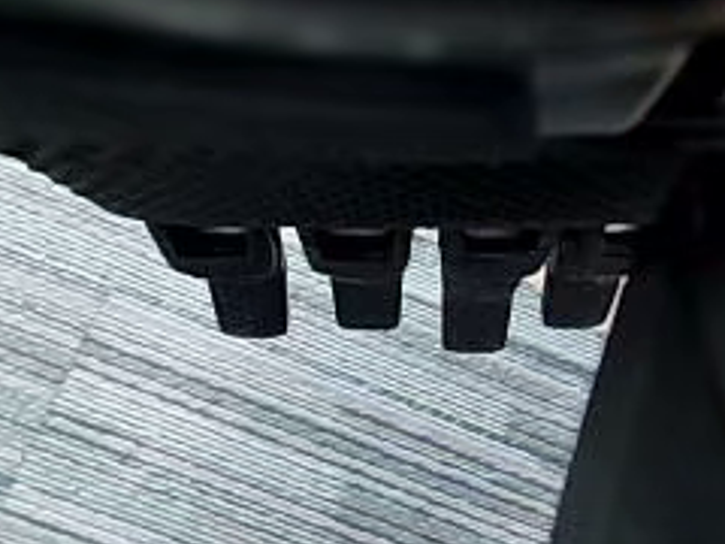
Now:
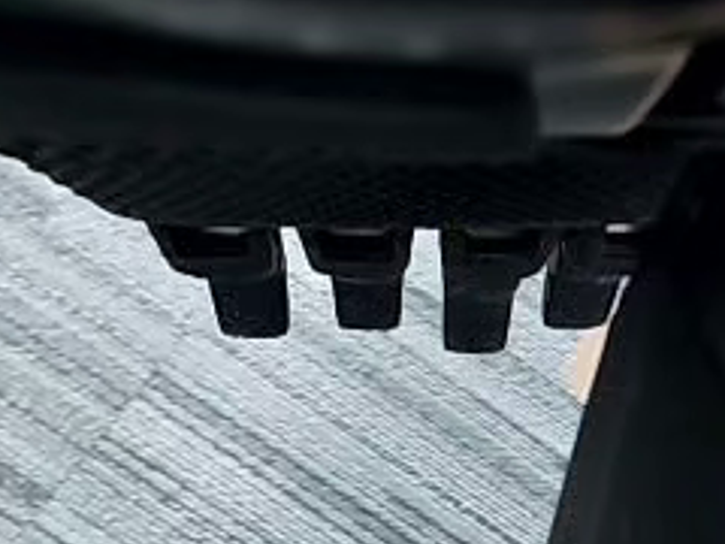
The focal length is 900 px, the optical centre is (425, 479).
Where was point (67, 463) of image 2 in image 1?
[21, 445]
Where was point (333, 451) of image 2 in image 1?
[276, 378]
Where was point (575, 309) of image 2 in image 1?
on the gripper
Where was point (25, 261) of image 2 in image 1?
out of view
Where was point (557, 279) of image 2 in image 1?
on the gripper
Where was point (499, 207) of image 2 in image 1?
on the gripper
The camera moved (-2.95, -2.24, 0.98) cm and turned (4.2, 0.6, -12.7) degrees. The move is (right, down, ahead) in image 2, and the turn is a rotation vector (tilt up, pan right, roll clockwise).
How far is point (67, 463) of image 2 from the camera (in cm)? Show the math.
Same point in image 1: (21, 445)
Lens distortion: small
Without the rotation = (21, 445) rotated by (-4.2, -0.6, 12.7) degrees = (21, 421)
Disparity in x = 21 − 67 = -46 px
Pixels from centre = 21 − 425 = -404 px
Depth = (focal length × move right − pixels from centre × move ahead) ÷ disparity = (900 × (-2.95) − (-404) × 0.98) ÷ (-46) = (-2655 − (-395.92)) ÷ (-46) = -2259.08 ÷ (-46) = 49.1 cm
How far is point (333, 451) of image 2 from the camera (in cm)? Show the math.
Same point in image 1: (276, 378)
Lens distortion: small
Without the rotation = (276, 378) rotated by (-4.2, -0.6, 12.7) degrees = (286, 413)
Disparity in x = 286 − 333 = -47 px
Pixels from centre = 286 − 425 = -139 px
Depth = (focal length × move right − pixels from centre × move ahead) ÷ disparity = (900 × (-2.95) − (-139) × 0.98) ÷ (-47) = (-2655 − (-136.22)) ÷ (-47) = -2518.78 ÷ (-47) = 53.6 cm
